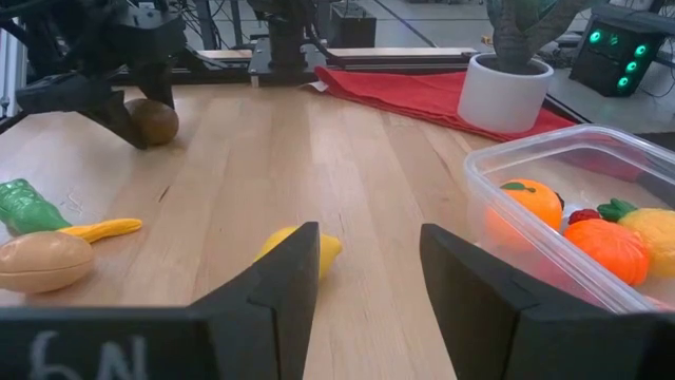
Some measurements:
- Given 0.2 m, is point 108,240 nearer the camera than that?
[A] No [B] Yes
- [A] No
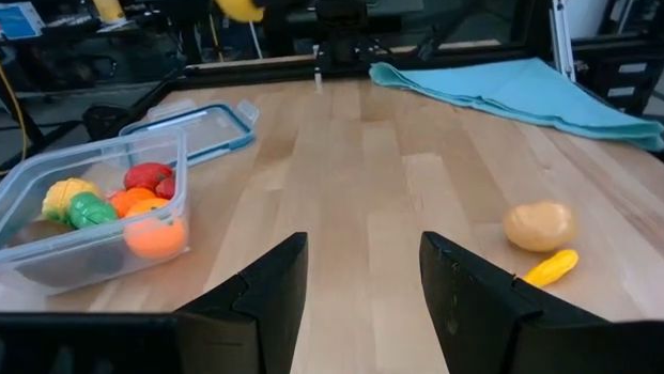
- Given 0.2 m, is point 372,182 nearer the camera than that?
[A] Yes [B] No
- [B] No
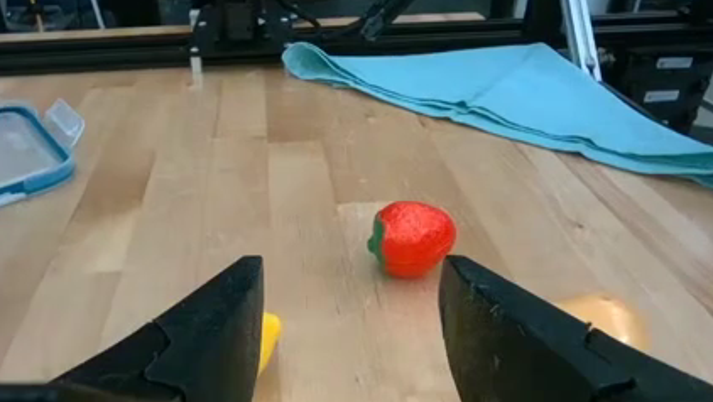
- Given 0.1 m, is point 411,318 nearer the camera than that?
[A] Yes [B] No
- [B] No
